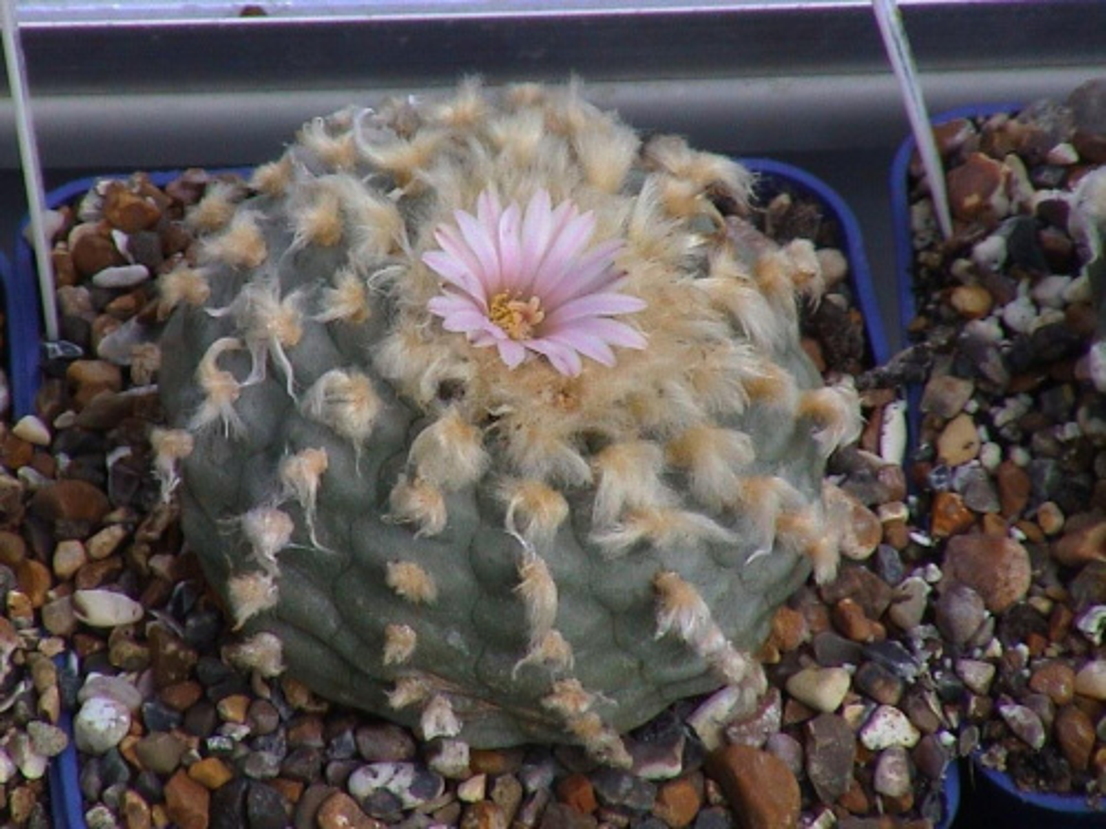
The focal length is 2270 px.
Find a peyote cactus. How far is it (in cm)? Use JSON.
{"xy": [498, 416], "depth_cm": 26.6}
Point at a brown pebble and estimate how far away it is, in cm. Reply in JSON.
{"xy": [989, 569], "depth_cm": 32.8}
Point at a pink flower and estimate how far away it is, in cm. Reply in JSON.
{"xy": [531, 284], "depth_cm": 27.0}
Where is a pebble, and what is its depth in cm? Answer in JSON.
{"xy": [397, 783], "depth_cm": 30.7}
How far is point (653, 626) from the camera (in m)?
0.278
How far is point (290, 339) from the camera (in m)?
0.272
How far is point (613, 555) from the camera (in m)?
0.271
